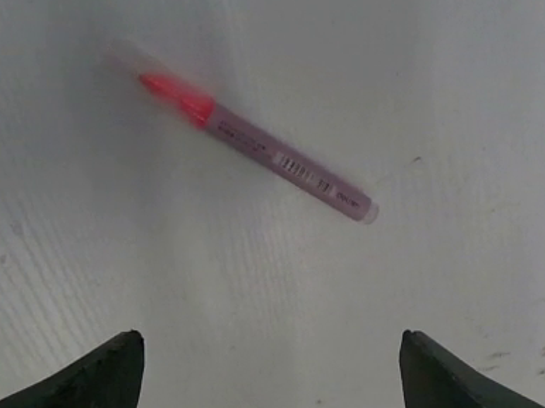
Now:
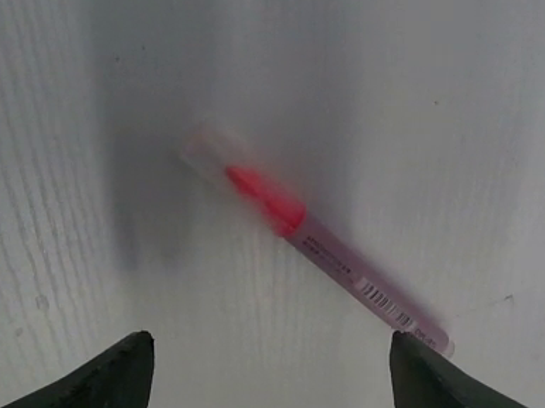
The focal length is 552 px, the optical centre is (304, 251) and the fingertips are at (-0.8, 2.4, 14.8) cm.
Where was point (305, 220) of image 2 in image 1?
[215, 110]
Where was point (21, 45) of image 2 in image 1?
out of view
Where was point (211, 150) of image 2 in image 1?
[124, 63]
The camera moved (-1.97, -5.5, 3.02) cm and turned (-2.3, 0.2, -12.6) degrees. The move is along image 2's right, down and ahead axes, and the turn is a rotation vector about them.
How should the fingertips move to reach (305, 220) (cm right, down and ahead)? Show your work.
In image 1: (215, 110)
Lens distortion: small
Without the rotation = (215, 110) rotated by (2.3, -0.2, 12.6) degrees = (248, 70)
Disparity in y = 70 - 220 = -150 px
Pixels from centre = 70 - 251 = -181 px
Depth = (focal length * move down - pixels from centre * move ahead) / disparity = (552 * (-5.5) - (-181) * 3.02) / (-150) = (-3036 - (-546.62)) / (-150) = -2489.38 / (-150) = 16.6 cm
Right of the camera = (x - centre x) * depth / focal length = (305 - 304) * 16.6 / 552 = 0.0 cm
Down from the camera = (y - centre y) * depth / focal length = (220 - 251) * 16.6 / 552 = -0.9 cm
From the fingertips = (right, down, depth) - fingertips = (0.0, -0.9, 16.6) - (-0.8, 2.4, 14.8) = (0.8, -3.3, 1.8) cm
Between the fingers? no
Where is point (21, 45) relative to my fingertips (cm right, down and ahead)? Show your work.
In image 1: out of view, so can't triangulate
Depth by eye ≈ 13.6 cm
Right of the camera = (x - centre x) * depth / focal length = (21 - 304) * 13.6 / 552 = -7.0 cm
Down from the camera = (y - centre y) * depth / focal length = (45 - 251) * 13.6 / 552 = -5.1 cm
From the fingertips = (right, down, depth) - fingertips = (-7.0, -5.1, 13.6) - (-0.8, 2.4, 14.8) = (-6.2, -7.5, -1.2) cm
Between the fingers? no
